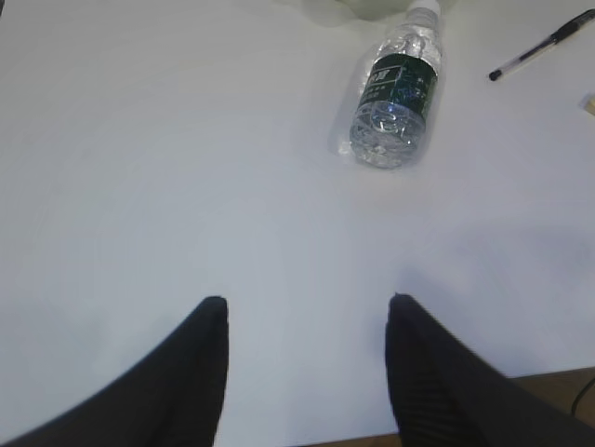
Straight-line range from the fingertips to the eraser near <590, 104>: 426 mm.
